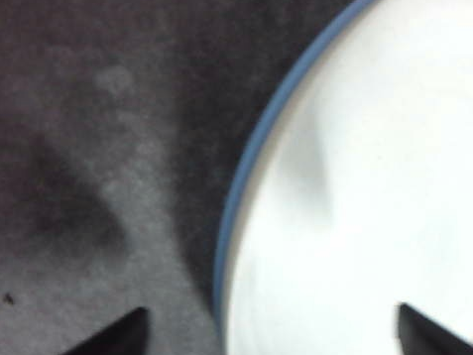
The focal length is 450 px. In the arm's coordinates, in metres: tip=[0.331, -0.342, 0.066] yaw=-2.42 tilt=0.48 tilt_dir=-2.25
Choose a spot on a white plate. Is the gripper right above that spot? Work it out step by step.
White plate: at (406, 199)
Where the gripper would land: (239, 280)
Offset right in the image ≈ 0.072 m
Offset up in the image ≈ 0.017 m
Image right, in the arm's axes = (cos(yaw), sin(yaw)) = (cos(-2.42), sin(-2.42)) = (-0.751, -0.661)
Image up, in the arm's axes = (-sin(yaw), cos(yaw)) = (0.661, -0.751)
Move = offset right * image right + offset up * image up = 0.072 * (-0.751, -0.661) + 0.017 * (0.661, -0.751) = (-0.043, -0.060) m
New position = tip + move = (0.331, -0.342) + (-0.043, -0.060) = (0.288, -0.402) m
Distance to move = sqrt((-0.043)^2 + (-0.060)^2) = 0.074 m
Lined up (within 0.02 m)? 0.074 >= 0.02, so no
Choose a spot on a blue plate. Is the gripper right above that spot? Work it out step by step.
Blue plate: at (247, 171)
Where the gripper would land: (239, 280)
Offset right in the image ≈ -0.002 m
Offset up in the image ≈ 0.039 m
Image right, in the arm's axes = (cos(yaw), sin(yaw)) = (cos(-2.42), sin(-2.42)) = (-0.751, -0.661)
Image up, in the arm's axes = (-sin(yaw), cos(yaw)) = (0.661, -0.751)
Move = offset right * image right + offset up * image up = -0.002 * (-0.751, -0.661) + 0.039 * (0.661, -0.751) = (0.027, -0.028) m
New position = tip + move = (0.331, -0.342) + (0.027, -0.028) = (0.358, -0.370) m
Distance to move = sqrt(0.027^2 + (-0.028)^2) = 0.039 m
Lined up (within 0.02 m)? 0.039 >= 0.02, so no
